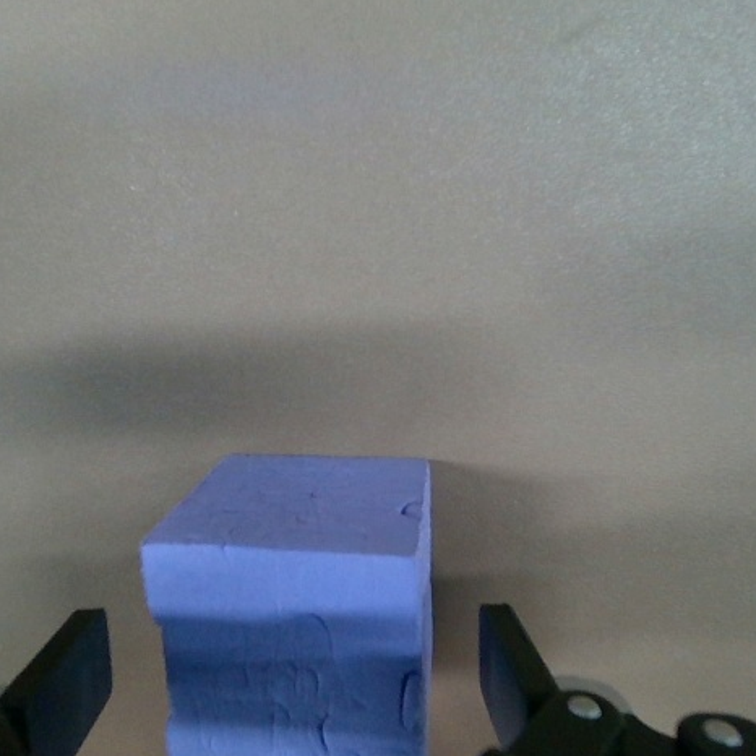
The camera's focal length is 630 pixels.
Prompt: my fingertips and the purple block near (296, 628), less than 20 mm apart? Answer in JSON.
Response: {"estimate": false}

